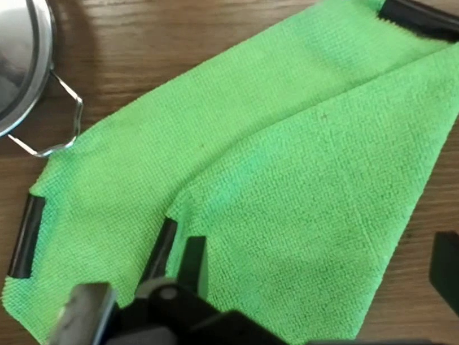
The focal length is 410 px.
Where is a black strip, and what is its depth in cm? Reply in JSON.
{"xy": [23, 252], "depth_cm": 22.3}
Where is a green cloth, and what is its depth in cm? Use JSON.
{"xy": [277, 149], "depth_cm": 21.4}
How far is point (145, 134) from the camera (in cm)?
21.4
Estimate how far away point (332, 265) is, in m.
0.224
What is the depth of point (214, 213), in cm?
22.3
